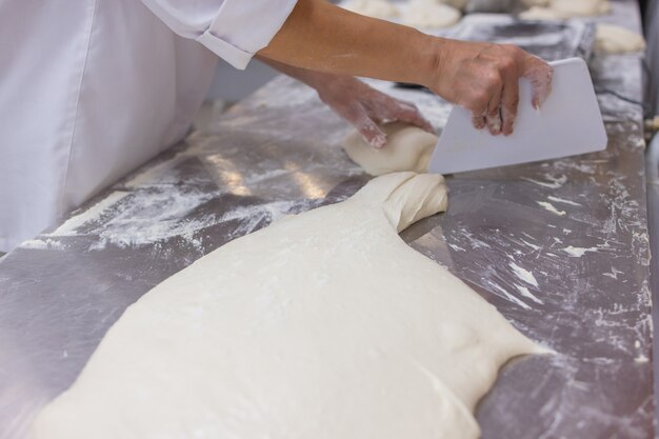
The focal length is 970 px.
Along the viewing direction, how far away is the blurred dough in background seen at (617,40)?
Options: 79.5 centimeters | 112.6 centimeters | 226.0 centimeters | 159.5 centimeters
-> 159.5 centimeters
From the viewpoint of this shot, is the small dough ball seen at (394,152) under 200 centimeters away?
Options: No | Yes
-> Yes
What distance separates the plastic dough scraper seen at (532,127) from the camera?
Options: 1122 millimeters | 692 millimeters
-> 1122 millimeters
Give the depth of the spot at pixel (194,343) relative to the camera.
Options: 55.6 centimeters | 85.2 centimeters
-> 85.2 centimeters
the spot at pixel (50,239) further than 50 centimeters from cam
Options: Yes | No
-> Yes
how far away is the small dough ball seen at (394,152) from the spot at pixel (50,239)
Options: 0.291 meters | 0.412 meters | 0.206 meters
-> 0.412 meters
